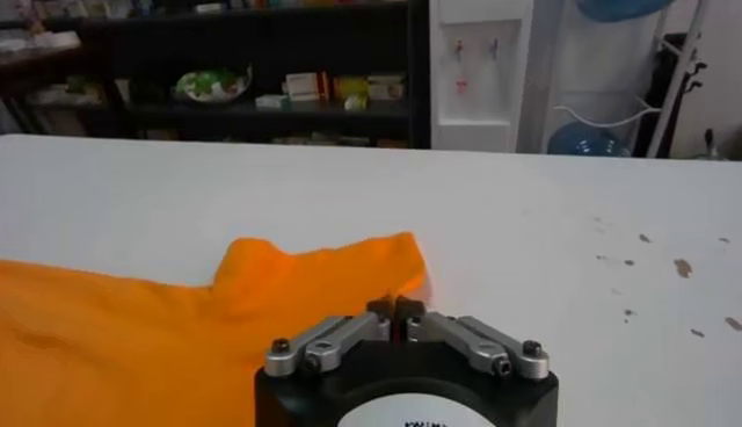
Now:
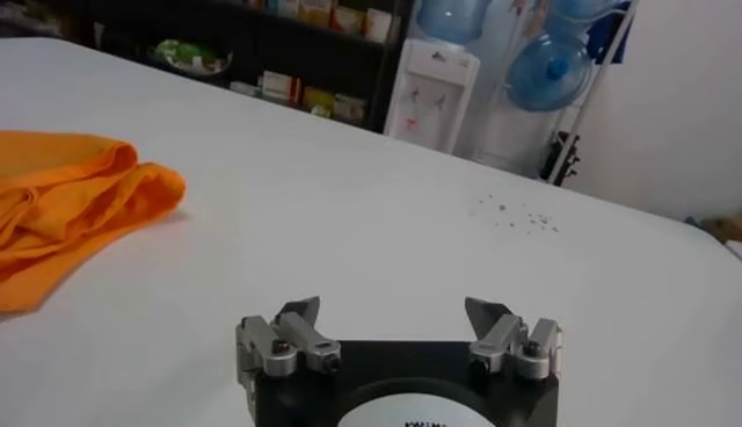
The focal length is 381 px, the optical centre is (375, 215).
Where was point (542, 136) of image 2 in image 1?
[637, 49]
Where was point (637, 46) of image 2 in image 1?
out of view
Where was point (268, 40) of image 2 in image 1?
[281, 39]
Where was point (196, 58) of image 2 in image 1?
[215, 86]
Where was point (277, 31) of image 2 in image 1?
[288, 27]
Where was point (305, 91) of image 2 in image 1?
[334, 83]
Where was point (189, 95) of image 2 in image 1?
[136, 171]
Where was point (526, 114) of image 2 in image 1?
[611, 27]
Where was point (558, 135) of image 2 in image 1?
[664, 40]
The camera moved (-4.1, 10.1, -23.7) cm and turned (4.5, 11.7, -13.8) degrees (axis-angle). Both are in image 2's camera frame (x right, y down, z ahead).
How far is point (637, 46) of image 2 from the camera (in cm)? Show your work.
Match in image 1: out of view, so can't triangulate
Estimated depth ≈ 159.1 cm
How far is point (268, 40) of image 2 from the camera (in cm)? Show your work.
Match in image 1: (281, 39)
Lens distortion: small
Corrected for the turn = (281, 39) rotated by (-4.5, -11.7, 13.8) degrees = (243, 37)
Disparity in x = 243 - 268 = -25 px
Pixels from centre = 243 - 375 = -132 px
Depth = (focal length * move right - pixels from centre * move ahead) / disparity = (381 * (-4.1) - (-132) * (-23.7)) / (-25) = (-1562.1 - 3128.4) / (-25) = -4690.5 / (-25) = 187.6 cm
